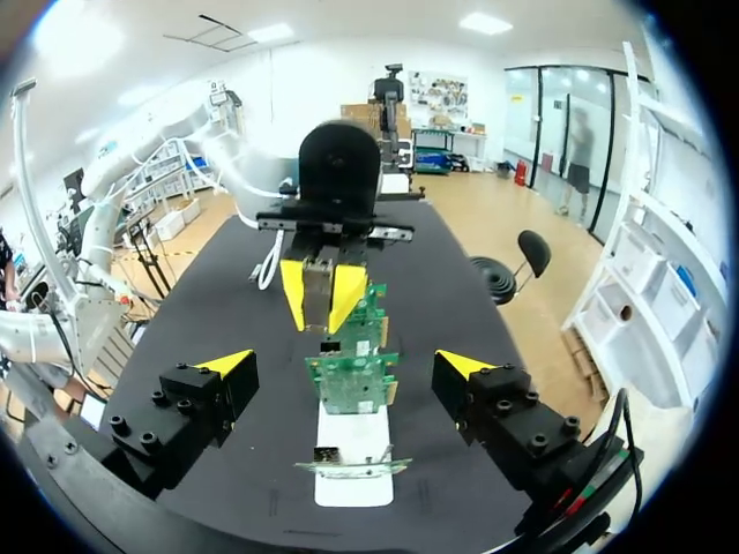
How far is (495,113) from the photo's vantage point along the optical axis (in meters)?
3.193

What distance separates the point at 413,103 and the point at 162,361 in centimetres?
424.8

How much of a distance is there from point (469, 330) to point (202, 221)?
10.924 ft

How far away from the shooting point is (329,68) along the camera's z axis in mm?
2749

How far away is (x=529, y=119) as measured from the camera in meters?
2.755

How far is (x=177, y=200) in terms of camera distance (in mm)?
3580

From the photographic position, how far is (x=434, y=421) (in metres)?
0.238

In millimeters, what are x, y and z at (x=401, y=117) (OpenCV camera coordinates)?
(639, -2070, 2806)

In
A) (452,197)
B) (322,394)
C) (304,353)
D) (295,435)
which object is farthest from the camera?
(452,197)

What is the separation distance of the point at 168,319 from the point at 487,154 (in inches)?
193.81

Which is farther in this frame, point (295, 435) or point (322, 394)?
point (295, 435)

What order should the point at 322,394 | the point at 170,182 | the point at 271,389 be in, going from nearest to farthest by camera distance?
1. the point at 322,394
2. the point at 271,389
3. the point at 170,182

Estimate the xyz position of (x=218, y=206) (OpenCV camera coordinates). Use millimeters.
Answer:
(-1993, -933, 3116)

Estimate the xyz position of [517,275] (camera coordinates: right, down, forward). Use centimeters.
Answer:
(120.2, 4.4, 150.2)

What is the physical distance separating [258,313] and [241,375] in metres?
0.338

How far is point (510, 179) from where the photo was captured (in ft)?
11.406

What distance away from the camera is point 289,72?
2.724 meters

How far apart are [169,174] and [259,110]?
1.725 metres

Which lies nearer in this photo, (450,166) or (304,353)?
(304,353)

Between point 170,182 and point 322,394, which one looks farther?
point 170,182

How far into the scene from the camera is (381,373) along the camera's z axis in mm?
175

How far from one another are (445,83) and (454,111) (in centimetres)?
52.5

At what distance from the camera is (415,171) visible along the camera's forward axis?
3409 millimetres
